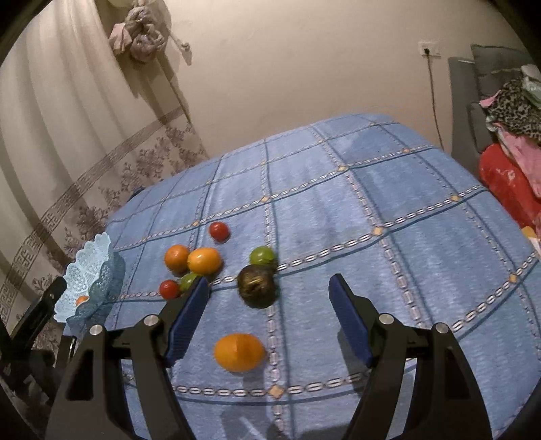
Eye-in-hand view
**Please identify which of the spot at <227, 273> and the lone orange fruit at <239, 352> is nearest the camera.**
lone orange fruit at <239, 352>

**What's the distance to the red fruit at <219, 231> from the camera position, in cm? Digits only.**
27.7

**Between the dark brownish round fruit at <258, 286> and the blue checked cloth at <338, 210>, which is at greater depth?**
blue checked cloth

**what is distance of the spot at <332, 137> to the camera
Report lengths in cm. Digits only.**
38.8

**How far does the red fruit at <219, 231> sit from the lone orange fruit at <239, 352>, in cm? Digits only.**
17.0

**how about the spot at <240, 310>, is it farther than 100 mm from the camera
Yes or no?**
Yes

